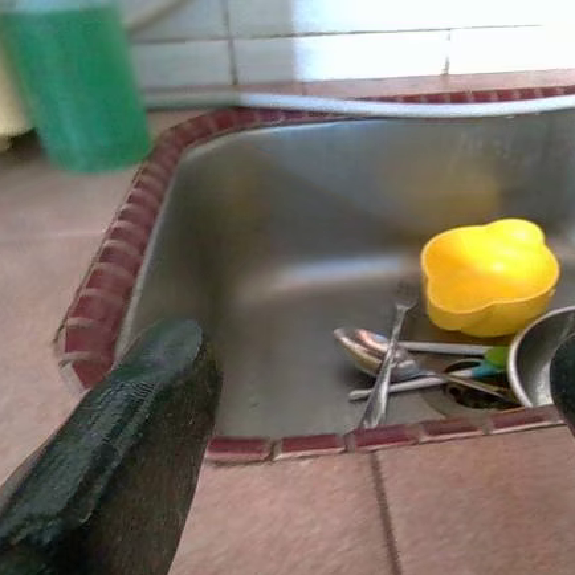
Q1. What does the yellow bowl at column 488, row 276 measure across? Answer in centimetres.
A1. 10.5

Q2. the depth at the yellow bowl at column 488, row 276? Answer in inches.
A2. 16.6

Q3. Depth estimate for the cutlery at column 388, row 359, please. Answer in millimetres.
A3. 391

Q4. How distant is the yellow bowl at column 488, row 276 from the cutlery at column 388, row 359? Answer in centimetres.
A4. 10.7

